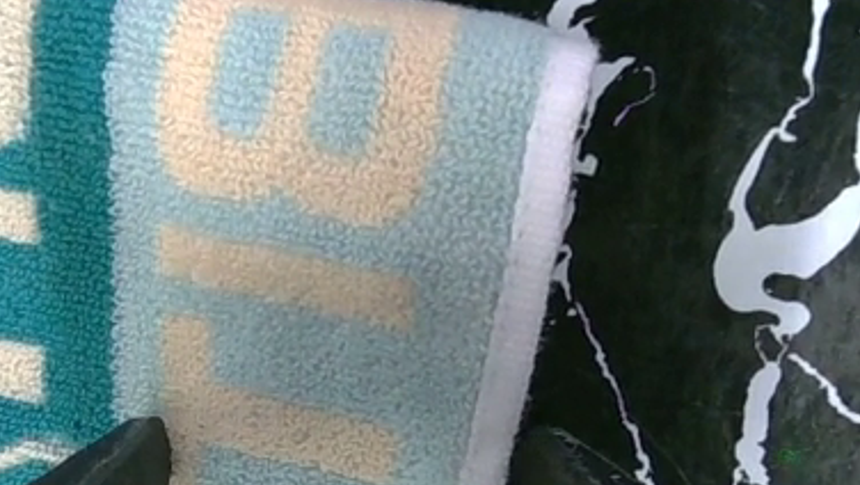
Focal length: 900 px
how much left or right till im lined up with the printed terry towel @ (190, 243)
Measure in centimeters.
left 2.3
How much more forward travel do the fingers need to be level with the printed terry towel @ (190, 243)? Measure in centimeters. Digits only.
1.8
